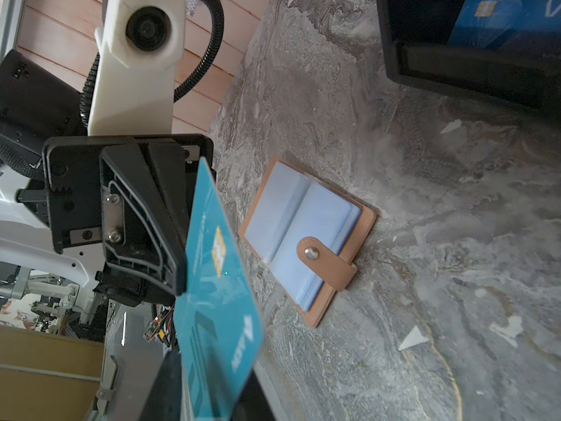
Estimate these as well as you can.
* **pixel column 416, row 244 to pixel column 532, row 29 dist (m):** 0.127
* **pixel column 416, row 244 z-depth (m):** 0.239
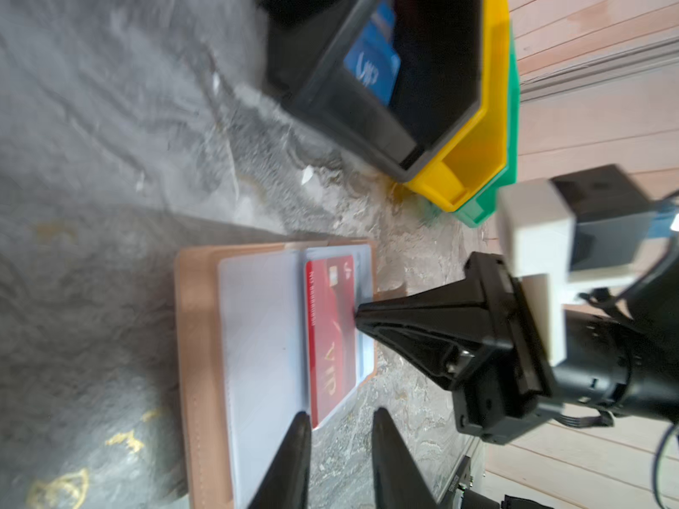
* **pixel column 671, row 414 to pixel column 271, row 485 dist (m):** 0.245
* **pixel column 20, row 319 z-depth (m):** 0.079
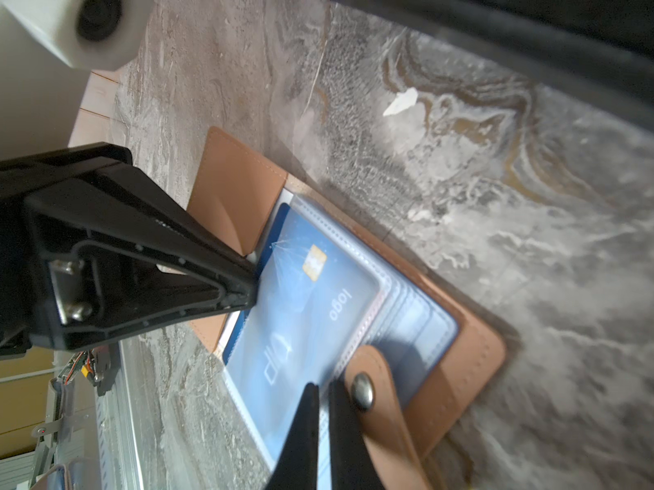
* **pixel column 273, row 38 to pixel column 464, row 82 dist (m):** 0.116
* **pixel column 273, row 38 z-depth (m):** 0.150
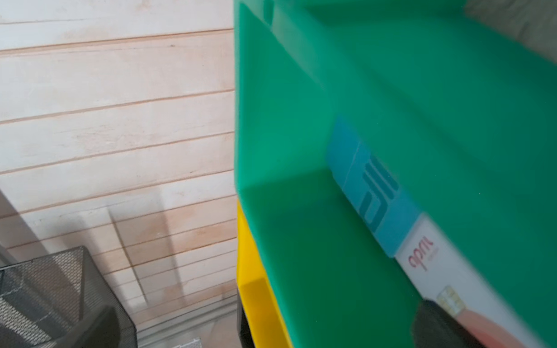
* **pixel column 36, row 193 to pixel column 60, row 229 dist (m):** 0.082
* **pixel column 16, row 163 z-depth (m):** 0.351
